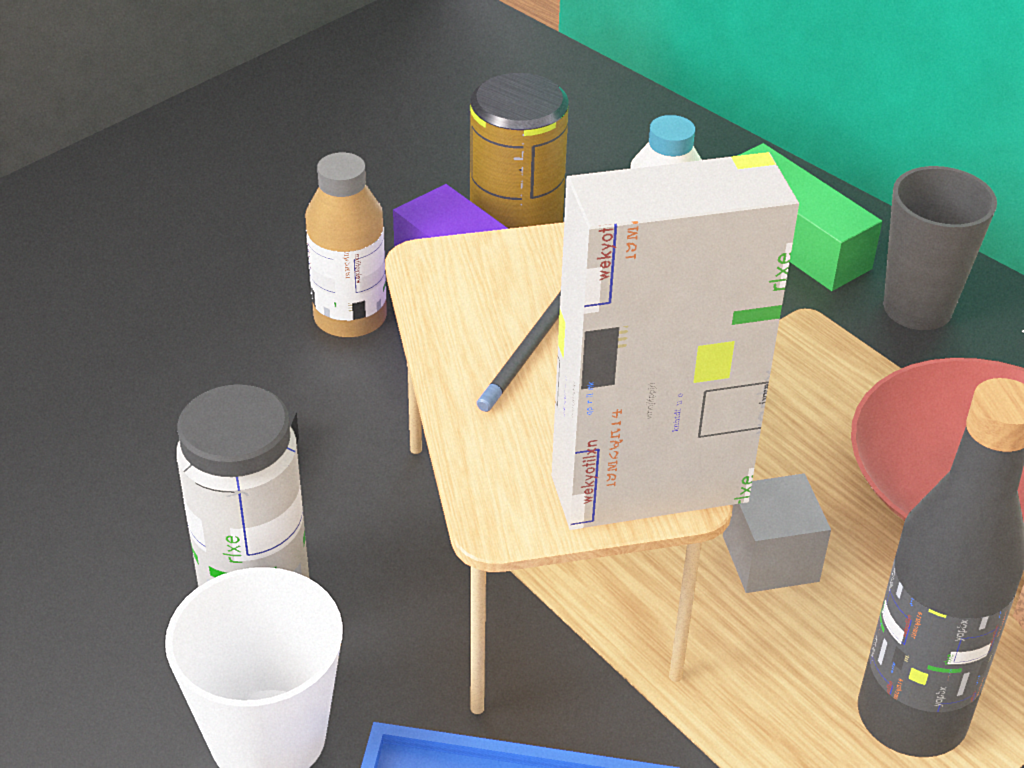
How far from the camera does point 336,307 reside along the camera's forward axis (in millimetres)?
1101

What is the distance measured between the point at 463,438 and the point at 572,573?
0.536ft

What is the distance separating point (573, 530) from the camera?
31.32 inches

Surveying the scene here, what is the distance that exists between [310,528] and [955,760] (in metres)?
0.388

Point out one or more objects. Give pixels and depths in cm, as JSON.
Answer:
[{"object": "pen", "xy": [520, 356], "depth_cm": 87.4}, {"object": "can", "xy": [519, 149], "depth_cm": 110.5}]

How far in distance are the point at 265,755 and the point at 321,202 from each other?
1.236 ft

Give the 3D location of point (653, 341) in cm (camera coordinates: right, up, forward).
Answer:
(6.1, 1.8, 72.3)

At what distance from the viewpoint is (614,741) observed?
2.901ft

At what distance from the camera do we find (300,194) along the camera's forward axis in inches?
48.59

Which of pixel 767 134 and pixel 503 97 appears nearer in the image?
pixel 503 97

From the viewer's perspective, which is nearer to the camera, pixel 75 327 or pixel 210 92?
pixel 75 327

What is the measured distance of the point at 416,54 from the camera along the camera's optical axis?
4.525ft

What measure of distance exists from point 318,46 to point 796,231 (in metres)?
0.456

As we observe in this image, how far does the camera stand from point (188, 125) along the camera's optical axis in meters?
1.297

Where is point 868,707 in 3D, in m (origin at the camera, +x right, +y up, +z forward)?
(0.189, -0.172, 0.883)

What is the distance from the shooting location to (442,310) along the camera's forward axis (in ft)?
2.994

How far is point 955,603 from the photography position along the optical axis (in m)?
0.795

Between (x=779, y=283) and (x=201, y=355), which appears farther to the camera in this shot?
(x=201, y=355)
